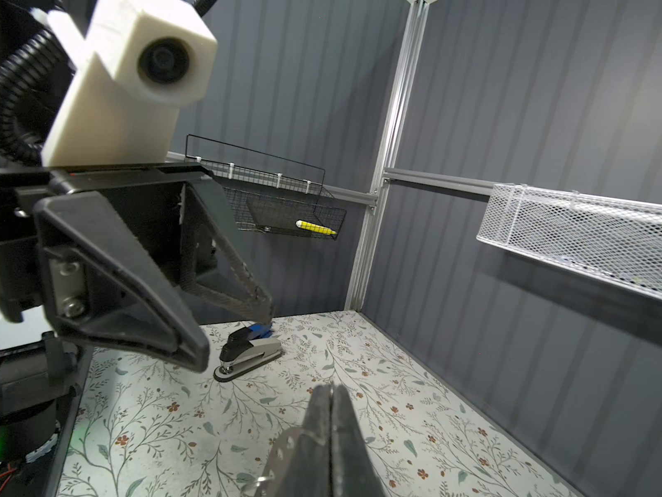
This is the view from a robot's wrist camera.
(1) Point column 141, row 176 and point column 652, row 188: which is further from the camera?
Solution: Point column 652, row 188
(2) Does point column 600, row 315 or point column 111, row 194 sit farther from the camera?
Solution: Point column 600, row 315
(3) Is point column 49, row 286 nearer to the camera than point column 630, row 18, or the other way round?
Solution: Point column 49, row 286
